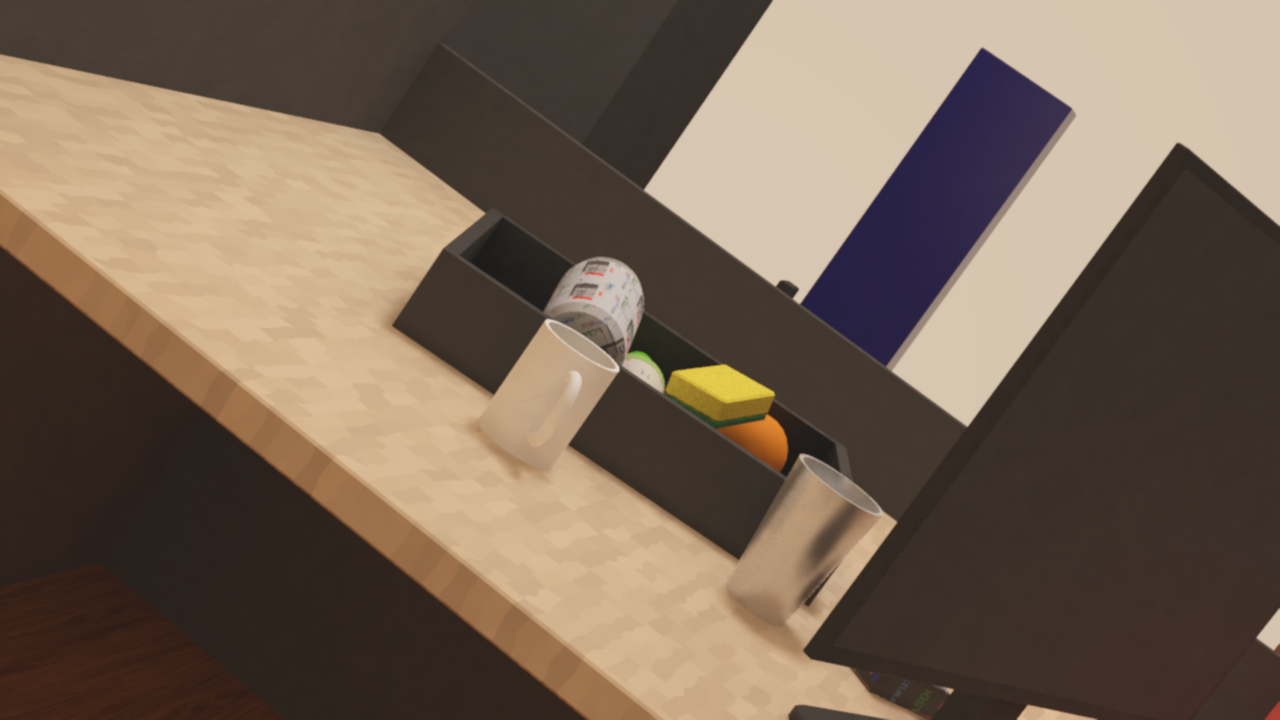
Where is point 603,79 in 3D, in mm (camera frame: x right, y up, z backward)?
(-54, 414, -2933)

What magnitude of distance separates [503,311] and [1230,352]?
0.585 m

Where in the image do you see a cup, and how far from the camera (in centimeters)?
(801, 540), 145.2 centimeters

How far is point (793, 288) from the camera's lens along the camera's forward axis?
15.407 feet

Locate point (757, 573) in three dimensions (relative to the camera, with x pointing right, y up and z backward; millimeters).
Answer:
(87, -158, -1467)

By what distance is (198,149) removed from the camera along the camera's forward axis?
1.688 m

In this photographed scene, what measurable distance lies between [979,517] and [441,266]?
0.576m

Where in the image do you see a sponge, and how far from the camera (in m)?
[720,395], 1.665 m

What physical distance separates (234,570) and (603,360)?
99.6 centimetres

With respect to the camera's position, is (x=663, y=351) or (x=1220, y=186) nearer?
(x=1220, y=186)

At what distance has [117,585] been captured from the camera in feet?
7.777

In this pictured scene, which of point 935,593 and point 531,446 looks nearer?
point 935,593

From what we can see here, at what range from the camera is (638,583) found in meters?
1.364

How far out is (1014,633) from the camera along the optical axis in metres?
1.241

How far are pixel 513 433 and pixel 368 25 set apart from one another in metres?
0.772

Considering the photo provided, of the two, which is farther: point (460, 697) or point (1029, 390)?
point (460, 697)

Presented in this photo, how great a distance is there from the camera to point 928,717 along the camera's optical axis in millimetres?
1509

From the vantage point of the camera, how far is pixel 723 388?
66.39 inches

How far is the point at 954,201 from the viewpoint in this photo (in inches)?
184.73
